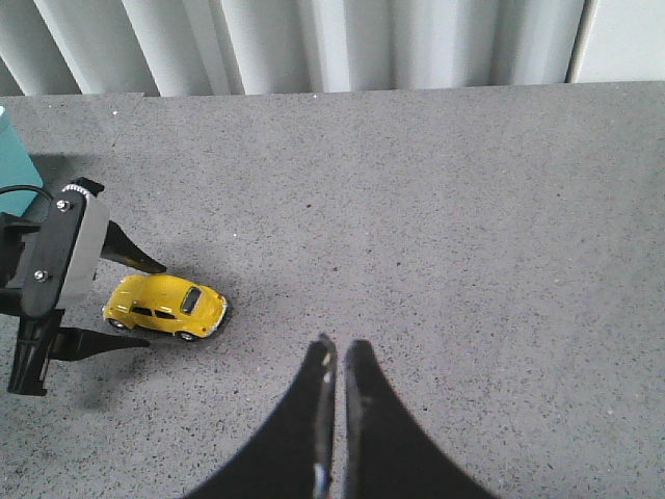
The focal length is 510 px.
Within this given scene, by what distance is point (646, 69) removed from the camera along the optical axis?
0.603 metres

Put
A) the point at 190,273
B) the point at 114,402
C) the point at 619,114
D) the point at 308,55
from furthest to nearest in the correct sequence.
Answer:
1. the point at 308,55
2. the point at 619,114
3. the point at 190,273
4. the point at 114,402

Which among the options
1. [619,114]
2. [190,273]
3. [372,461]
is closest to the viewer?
[372,461]

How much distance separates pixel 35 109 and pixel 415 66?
533 millimetres

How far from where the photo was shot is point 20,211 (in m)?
0.559

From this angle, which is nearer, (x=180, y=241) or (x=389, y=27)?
(x=180, y=241)

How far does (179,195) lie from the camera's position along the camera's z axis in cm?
57.4

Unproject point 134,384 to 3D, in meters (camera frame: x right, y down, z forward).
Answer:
(-0.167, 0.120, 0.423)

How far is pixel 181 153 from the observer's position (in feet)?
2.051

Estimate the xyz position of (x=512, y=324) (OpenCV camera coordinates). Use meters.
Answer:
(0.145, 0.071, 0.422)

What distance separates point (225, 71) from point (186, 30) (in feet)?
0.231

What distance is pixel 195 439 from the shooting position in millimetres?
388

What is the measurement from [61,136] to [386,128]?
16.72 inches

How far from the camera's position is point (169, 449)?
1.260ft

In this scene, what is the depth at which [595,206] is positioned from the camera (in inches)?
19.48

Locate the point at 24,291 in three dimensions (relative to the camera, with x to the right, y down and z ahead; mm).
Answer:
(-195, 33, 322)

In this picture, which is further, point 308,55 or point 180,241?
point 308,55

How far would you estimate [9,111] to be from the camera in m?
0.730

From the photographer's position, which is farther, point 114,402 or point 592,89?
point 592,89

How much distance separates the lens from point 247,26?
63.8 cm

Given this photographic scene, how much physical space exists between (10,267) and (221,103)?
40.5 cm

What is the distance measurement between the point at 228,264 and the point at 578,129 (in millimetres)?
409

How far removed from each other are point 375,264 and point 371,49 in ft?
1.016
